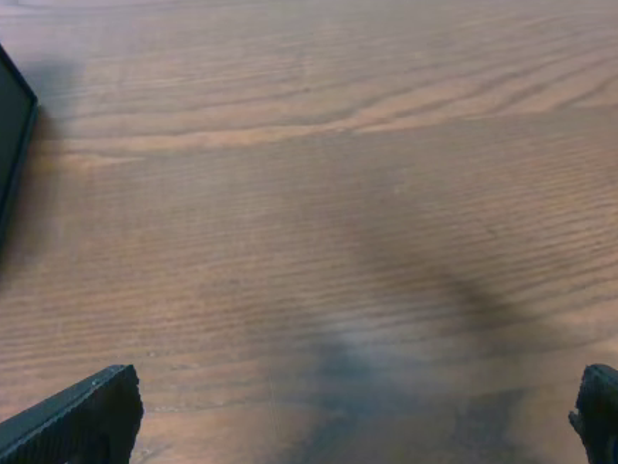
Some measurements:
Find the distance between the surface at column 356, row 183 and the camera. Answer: Close to 0.279 meters.
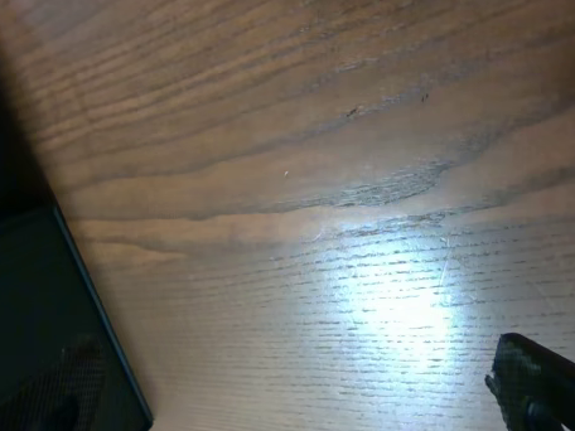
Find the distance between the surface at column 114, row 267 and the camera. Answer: Close to 0.259 meters.
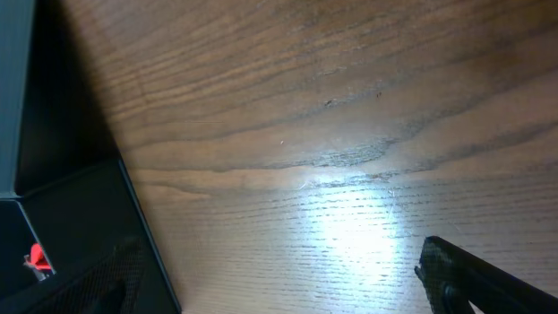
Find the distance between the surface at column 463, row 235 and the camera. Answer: Close to 0.165 meters.
